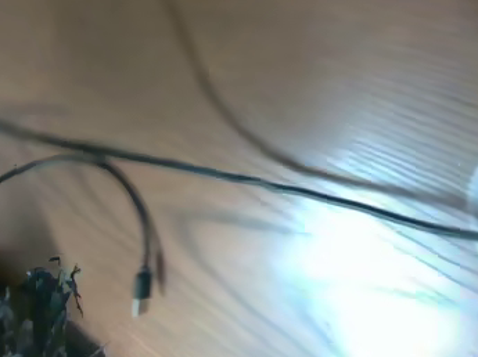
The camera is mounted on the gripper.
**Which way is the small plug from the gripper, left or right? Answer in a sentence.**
I'm going with left.

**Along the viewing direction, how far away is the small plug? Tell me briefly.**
Depth: 34.0 centimeters.

